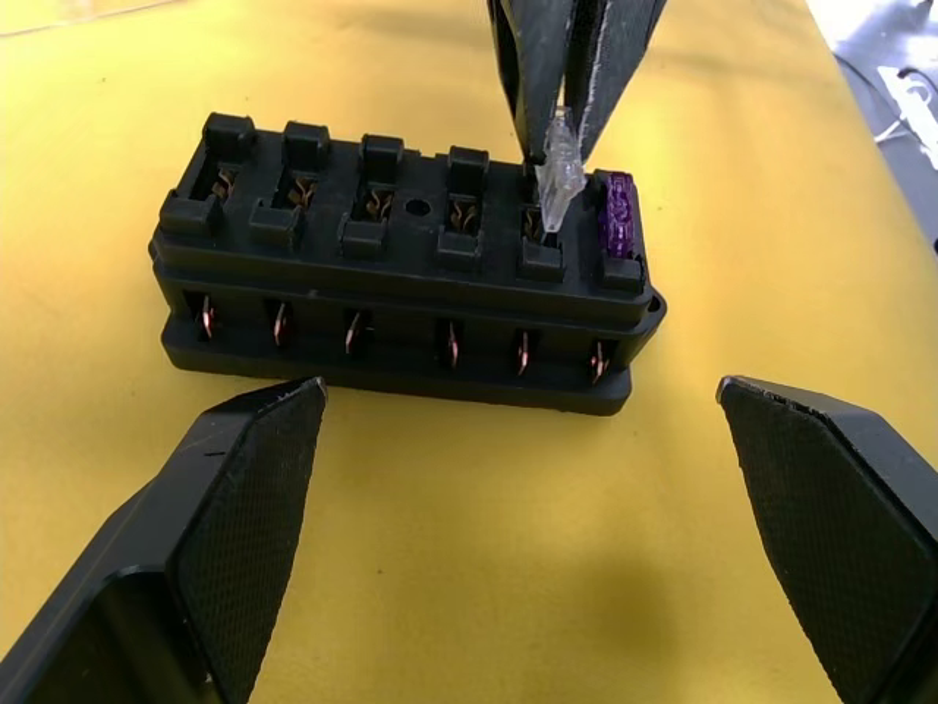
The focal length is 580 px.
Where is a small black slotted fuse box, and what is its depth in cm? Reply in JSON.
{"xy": [397, 280], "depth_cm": 10.3}
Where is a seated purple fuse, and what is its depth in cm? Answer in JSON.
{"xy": [619, 219], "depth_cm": 10.7}
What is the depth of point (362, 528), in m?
0.102
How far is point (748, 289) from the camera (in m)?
0.146
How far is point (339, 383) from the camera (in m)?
0.117
